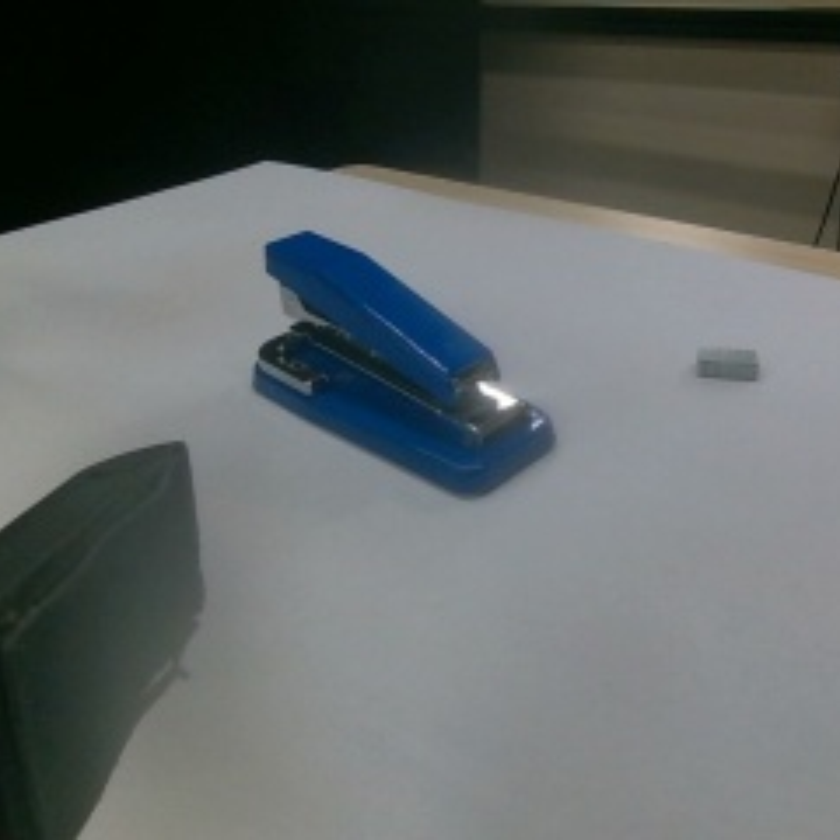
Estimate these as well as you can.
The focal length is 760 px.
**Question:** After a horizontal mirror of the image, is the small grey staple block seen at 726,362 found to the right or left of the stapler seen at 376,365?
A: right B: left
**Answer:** B

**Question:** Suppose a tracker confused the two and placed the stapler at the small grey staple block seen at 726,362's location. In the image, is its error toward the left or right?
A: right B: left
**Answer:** A

